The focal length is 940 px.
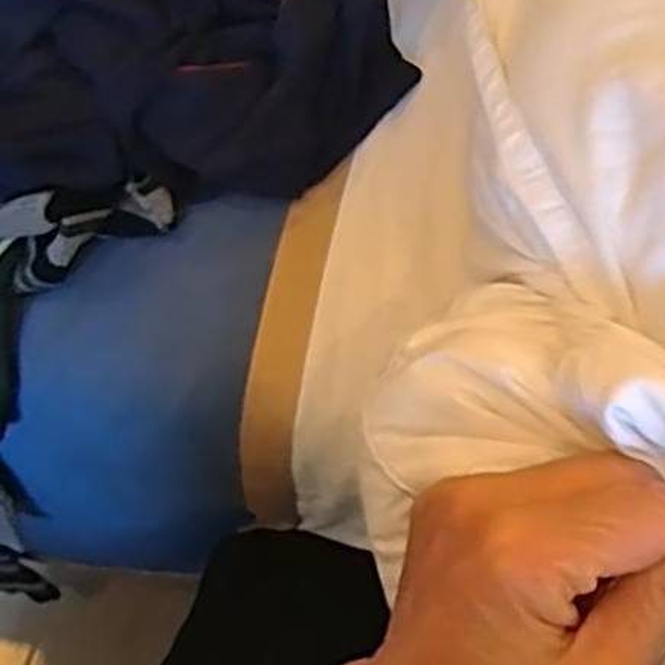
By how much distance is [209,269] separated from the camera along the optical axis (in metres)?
0.520

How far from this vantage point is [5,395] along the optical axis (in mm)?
523

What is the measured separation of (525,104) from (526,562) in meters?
0.191

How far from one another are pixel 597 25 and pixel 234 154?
0.749ft

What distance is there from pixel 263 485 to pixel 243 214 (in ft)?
0.502

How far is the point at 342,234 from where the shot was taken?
52.9 centimetres

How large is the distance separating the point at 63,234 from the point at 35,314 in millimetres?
56

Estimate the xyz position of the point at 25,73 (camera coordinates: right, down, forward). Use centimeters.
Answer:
(-16.7, -14.1, 49.7)

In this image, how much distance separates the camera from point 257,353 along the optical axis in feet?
1.659

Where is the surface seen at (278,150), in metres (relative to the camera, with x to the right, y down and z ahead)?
(-0.031, -0.105, 0.525)

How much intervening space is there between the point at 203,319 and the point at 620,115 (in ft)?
0.865

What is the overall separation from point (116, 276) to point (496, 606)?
0.331 metres

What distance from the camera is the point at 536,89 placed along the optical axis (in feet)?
1.195

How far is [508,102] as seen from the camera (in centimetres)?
37.6

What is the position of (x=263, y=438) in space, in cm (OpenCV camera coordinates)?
(-3.7, 5.5, 50.9)

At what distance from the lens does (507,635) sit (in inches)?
10.00

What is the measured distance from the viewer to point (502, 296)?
1.186ft

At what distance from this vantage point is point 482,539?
0.264 meters
